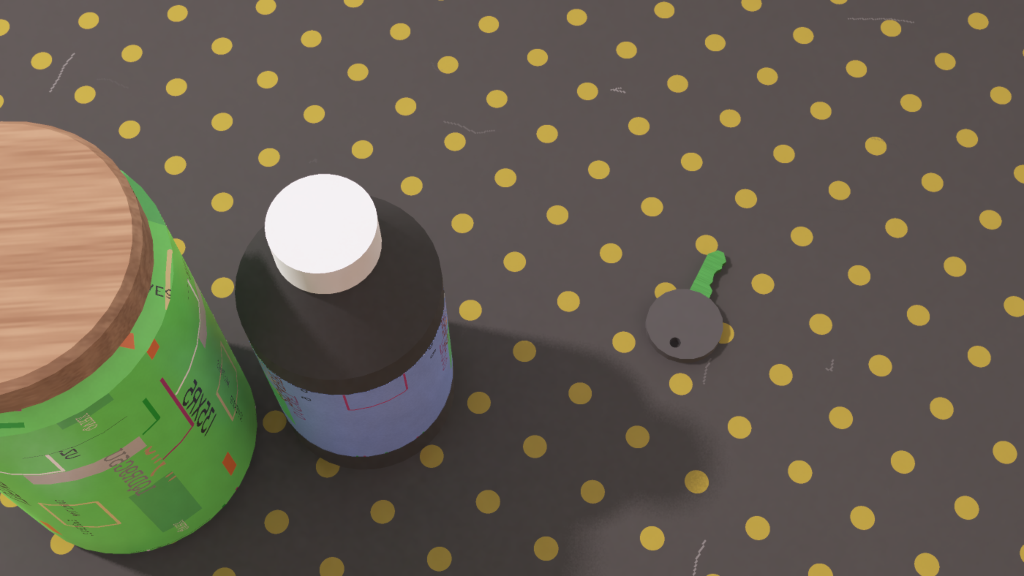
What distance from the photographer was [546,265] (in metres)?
0.480

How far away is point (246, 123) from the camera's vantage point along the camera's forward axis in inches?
19.94

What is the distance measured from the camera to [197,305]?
1.204ft

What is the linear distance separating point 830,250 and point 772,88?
7.3 centimetres

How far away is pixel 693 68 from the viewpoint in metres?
0.517

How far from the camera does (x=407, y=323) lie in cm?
37.0

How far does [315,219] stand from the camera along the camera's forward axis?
0.348 meters

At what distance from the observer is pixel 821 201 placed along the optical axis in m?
0.491

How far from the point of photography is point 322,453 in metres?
0.442

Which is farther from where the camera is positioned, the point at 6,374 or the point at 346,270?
the point at 346,270

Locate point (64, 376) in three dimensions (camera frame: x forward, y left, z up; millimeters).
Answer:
(312, 107, -21)

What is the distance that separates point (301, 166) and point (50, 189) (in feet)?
0.580

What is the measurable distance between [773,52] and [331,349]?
0.808 feet

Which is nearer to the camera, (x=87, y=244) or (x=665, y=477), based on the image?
(x=87, y=244)

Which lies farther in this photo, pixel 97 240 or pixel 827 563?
pixel 827 563

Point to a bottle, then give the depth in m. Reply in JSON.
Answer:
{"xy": [349, 322], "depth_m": 0.360}

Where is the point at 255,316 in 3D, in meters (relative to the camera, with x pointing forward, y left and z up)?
(0.370, 0.073, -0.008)

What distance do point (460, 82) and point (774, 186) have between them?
0.423 ft
